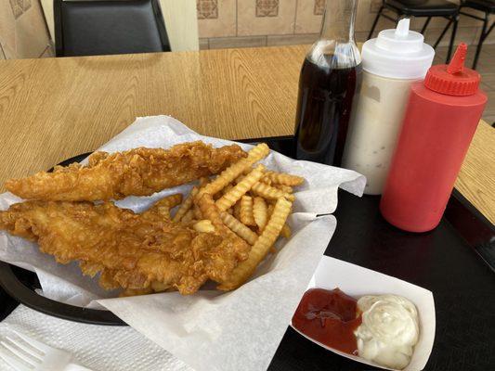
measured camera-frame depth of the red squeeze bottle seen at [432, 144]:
49.3 centimetres
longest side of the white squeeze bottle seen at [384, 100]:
16.8 centimetres
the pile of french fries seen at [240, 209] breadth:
9.6 centimetres
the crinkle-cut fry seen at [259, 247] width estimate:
1.4 centimetres
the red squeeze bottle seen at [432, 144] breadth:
5.9 centimetres
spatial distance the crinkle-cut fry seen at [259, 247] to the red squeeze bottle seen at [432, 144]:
17.6 centimetres
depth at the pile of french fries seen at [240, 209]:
52.0 centimetres
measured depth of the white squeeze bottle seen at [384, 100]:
53.0 centimetres
